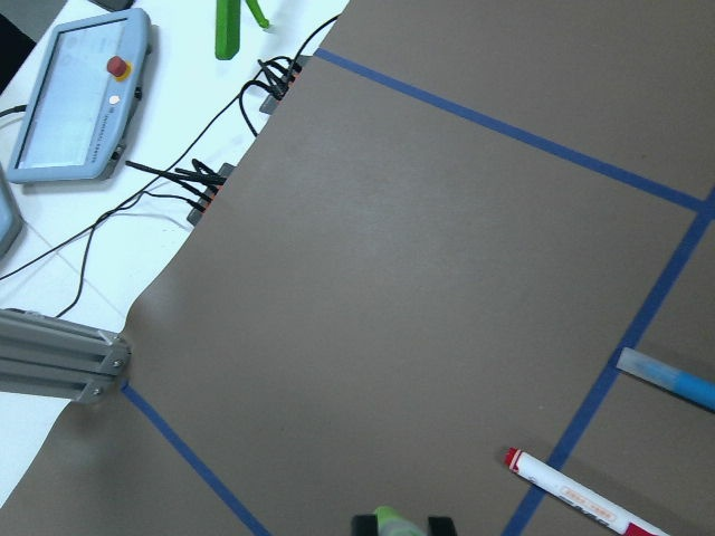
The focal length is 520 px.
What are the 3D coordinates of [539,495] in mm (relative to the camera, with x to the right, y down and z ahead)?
(125, 158, 354)

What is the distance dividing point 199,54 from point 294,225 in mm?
446

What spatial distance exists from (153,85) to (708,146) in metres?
0.746

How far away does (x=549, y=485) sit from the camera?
342 mm

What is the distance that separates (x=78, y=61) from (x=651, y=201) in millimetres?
874

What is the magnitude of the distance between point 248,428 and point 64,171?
558 mm

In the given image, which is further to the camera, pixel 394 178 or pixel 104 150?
pixel 104 150

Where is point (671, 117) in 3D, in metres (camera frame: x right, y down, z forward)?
(0.244, -0.115, 0.400)

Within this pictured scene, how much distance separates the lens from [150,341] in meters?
0.518

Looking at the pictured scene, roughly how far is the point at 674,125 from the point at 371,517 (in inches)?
14.99

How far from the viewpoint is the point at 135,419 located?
1.627 ft

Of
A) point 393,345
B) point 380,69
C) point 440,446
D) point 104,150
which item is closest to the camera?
point 440,446

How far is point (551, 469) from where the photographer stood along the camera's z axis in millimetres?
347

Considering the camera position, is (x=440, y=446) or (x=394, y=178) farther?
(x=394, y=178)

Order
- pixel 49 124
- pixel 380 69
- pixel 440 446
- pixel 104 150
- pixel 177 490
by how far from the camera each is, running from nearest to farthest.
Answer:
pixel 440 446 < pixel 177 490 < pixel 380 69 < pixel 104 150 < pixel 49 124

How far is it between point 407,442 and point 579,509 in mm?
125

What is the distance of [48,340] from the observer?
445mm

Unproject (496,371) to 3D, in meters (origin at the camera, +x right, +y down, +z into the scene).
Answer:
(0.105, 0.079, 0.389)

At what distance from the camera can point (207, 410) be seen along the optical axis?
471mm

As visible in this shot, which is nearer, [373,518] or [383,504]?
[373,518]

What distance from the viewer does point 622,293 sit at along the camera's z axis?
1.226 feet

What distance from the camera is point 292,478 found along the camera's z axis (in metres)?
0.422

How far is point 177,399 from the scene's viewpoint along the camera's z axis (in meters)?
0.486
